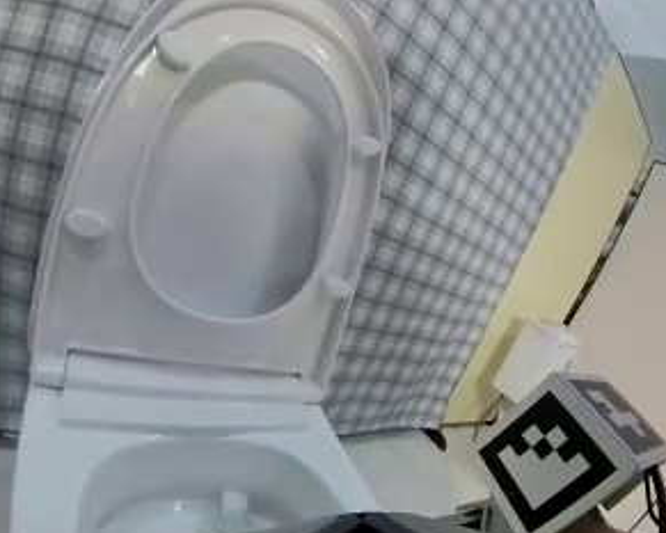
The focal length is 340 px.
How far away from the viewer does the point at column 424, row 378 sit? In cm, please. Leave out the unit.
112.9

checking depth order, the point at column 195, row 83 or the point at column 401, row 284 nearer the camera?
point at column 195, row 83

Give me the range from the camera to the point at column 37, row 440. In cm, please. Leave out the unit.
23.3

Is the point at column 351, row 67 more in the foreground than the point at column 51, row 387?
no

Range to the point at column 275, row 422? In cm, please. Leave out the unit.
39.7

